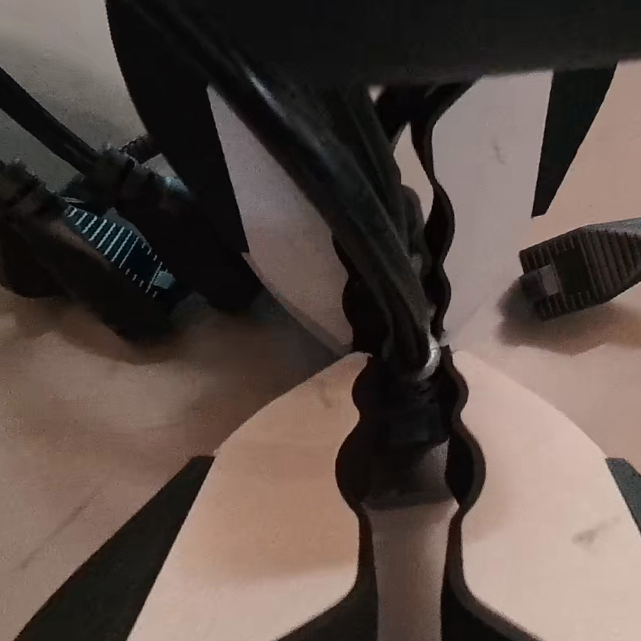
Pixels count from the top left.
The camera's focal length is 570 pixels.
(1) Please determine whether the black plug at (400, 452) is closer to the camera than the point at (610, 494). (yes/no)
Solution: No.
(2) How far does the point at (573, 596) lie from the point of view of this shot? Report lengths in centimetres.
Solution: Approx. 6.4 centimetres.
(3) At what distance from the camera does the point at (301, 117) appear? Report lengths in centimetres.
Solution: Approx. 8.0 centimetres.
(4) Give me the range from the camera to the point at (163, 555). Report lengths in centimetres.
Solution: Approx. 7.8 centimetres.
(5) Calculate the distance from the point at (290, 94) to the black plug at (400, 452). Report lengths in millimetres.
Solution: Approx. 114 millimetres.
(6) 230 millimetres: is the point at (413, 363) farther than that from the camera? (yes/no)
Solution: No.
